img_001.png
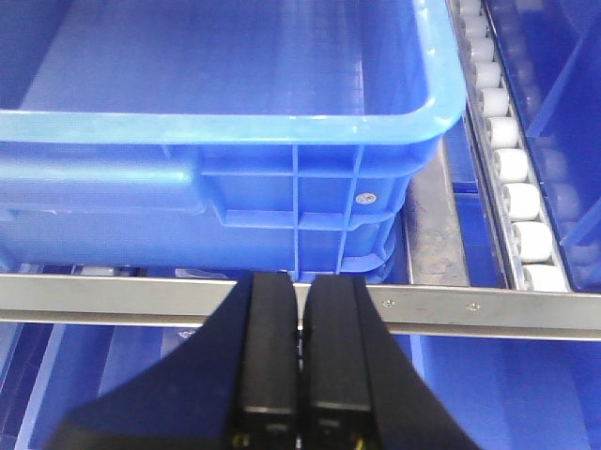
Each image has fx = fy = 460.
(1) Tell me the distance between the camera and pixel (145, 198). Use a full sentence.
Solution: As far as I can tell, pixel (145, 198) is 205 mm from the camera.
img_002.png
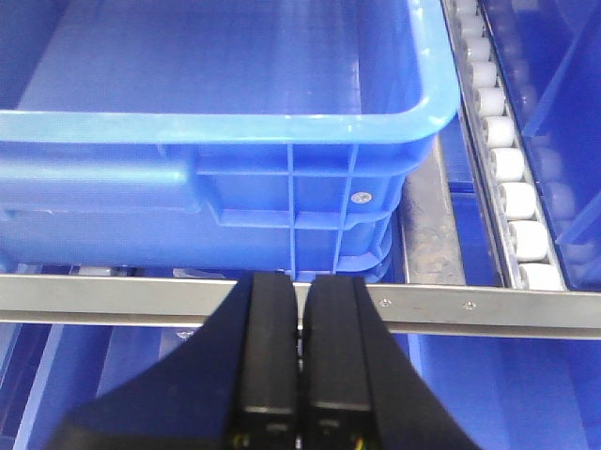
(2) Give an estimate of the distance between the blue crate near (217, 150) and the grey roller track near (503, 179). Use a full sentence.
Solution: The straight-line distance between the blue crate near (217, 150) and the grey roller track near (503, 179) is 274 mm.
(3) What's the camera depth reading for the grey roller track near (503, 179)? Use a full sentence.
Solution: Seen from the camera, the grey roller track near (503, 179) lies at a depth of 382 mm.
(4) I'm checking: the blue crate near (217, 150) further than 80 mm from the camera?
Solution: Yes
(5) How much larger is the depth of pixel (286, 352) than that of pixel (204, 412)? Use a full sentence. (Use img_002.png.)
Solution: Seen from the camera, pixel (286, 352) lies further off than pixel (204, 412) by about 22 mm.
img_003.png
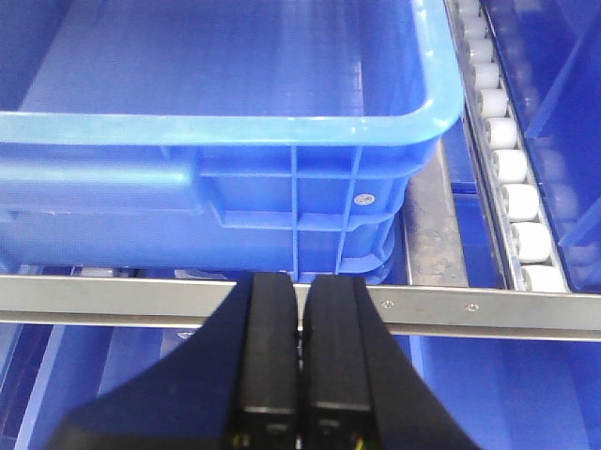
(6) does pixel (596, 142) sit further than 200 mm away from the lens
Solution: Yes
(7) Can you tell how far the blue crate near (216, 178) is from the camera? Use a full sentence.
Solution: The distance between the lens and the blue crate near (216, 178) is 223 mm.
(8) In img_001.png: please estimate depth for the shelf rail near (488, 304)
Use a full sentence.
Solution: The estimated depth of the shelf rail near (488, 304) from the camera is 312 mm.
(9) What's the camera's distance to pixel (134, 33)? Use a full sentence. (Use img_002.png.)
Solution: Looking through the camera, pixel (134, 33) is about 446 mm away.
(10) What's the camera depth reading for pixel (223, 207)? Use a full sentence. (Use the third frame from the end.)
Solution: The image puts pixel (223, 207) at a depth of 242 mm.
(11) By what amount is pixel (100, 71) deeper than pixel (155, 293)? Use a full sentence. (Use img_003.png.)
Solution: From the viewpoint, pixel (100, 71) is farther than pixel (155, 293) by approximately 87 mm.
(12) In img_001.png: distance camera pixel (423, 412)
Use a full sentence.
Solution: The camera is separated from pixel (423, 412) by 72 mm.
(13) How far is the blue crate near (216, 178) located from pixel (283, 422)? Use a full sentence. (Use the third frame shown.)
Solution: The 3D distance between the blue crate near (216, 178) and pixel (283, 422) comes to 158 mm.
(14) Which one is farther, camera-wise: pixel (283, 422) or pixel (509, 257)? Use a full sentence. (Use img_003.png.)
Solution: Of pixel (283, 422) and pixel (509, 257), the more remote from the camera is pixel (509, 257).
